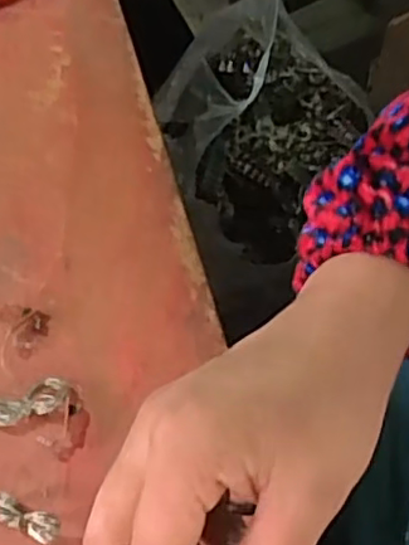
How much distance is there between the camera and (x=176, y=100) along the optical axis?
86.2 cm

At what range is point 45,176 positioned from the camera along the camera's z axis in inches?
19.21

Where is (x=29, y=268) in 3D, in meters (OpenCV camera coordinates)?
(-0.103, -0.001, 0.456)

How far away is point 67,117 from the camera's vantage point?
50.8cm

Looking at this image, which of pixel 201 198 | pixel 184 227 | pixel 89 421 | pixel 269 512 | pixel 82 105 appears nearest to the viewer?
pixel 269 512

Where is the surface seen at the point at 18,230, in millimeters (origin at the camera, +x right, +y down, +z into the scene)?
(-112, -24, 467)

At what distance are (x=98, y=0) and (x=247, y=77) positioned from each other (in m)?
0.42

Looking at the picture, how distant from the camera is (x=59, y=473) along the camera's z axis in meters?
0.40

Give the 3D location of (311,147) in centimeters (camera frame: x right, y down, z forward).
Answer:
(12.7, -14.6, 88.0)

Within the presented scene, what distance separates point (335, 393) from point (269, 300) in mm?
585

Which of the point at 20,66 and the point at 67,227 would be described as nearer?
the point at 67,227

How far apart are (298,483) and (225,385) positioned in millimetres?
39

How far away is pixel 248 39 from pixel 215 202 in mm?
211

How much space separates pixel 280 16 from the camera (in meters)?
0.93

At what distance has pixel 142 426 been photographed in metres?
0.24

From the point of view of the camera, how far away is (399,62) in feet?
2.82

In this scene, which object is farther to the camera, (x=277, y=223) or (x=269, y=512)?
(x=277, y=223)

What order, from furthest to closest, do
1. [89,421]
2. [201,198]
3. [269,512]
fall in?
[201,198], [89,421], [269,512]

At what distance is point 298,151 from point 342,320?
0.65 m

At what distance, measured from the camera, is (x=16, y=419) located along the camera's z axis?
403 mm

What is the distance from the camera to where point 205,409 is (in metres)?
0.22

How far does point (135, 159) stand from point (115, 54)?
8.7 cm
